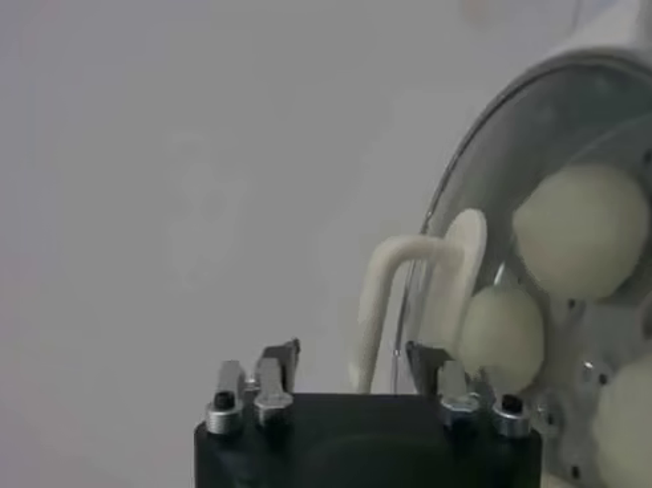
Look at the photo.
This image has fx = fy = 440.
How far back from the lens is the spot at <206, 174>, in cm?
54 centimetres
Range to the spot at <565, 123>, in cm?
25 centimetres
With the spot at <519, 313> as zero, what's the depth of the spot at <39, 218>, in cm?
25 centimetres
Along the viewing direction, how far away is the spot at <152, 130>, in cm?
54 centimetres
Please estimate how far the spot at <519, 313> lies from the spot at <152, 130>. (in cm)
46 centimetres
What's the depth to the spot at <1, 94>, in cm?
52 centimetres
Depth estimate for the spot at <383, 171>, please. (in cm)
55 centimetres
